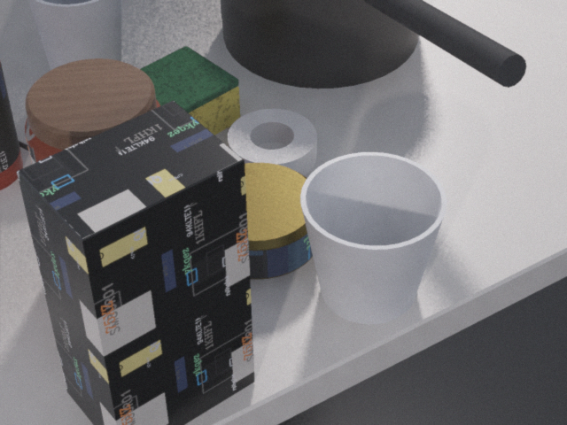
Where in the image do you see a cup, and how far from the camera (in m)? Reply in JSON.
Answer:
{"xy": [372, 217], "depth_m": 0.718}

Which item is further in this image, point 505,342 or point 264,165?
point 505,342

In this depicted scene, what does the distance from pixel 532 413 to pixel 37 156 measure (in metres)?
1.267

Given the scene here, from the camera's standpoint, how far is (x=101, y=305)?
536 millimetres

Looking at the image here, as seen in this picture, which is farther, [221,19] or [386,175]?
[221,19]

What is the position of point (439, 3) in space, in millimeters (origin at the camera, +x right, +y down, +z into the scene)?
(136, -183, 968)

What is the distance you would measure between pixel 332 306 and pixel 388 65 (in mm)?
262

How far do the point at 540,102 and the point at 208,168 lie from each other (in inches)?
15.91

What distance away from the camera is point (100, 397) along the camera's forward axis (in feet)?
1.962

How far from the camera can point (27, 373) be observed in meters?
0.668

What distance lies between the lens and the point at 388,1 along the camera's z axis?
2.601ft

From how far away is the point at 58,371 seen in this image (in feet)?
2.195

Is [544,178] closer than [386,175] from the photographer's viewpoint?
No

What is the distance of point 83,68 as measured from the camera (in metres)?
0.656

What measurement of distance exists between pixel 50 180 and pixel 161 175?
53 mm

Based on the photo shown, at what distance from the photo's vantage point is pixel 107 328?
21.56 inches

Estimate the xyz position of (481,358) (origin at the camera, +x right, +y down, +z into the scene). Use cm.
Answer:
(32.4, 23.8, 181.5)

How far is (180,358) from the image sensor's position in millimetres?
600
